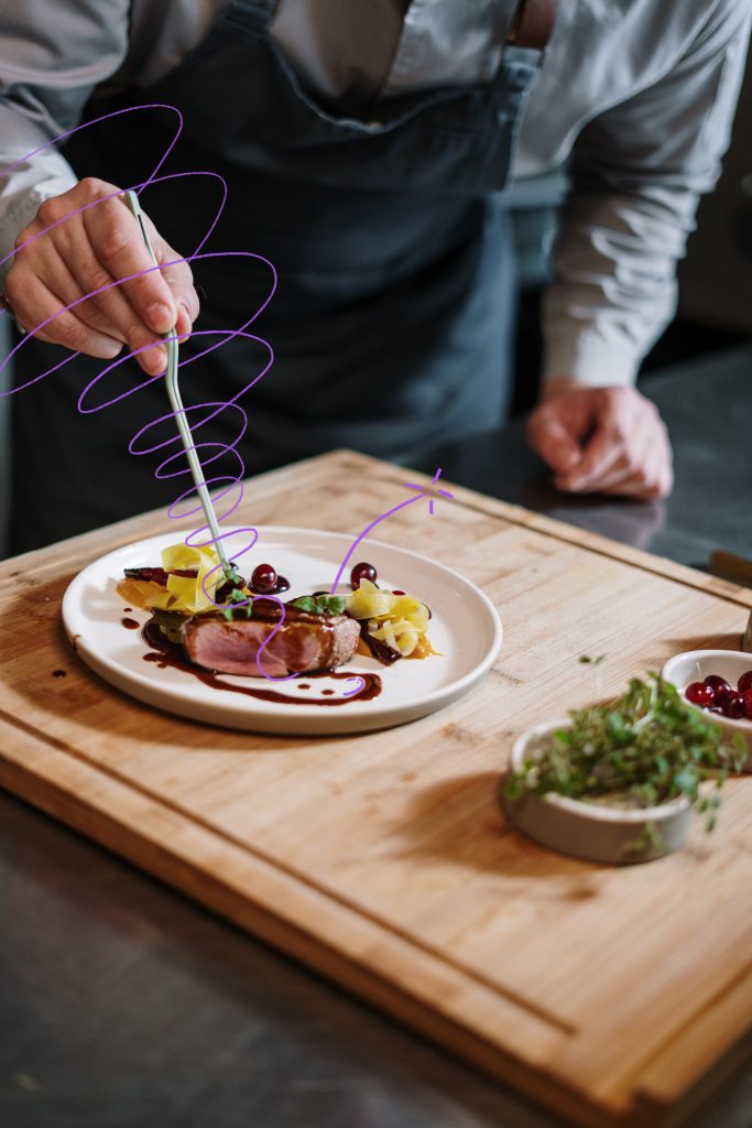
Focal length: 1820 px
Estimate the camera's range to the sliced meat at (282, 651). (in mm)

1096 millimetres

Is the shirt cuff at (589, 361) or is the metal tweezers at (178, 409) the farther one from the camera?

the shirt cuff

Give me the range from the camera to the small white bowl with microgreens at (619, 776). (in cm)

98 centimetres

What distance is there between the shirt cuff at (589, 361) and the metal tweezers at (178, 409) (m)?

0.60 metres

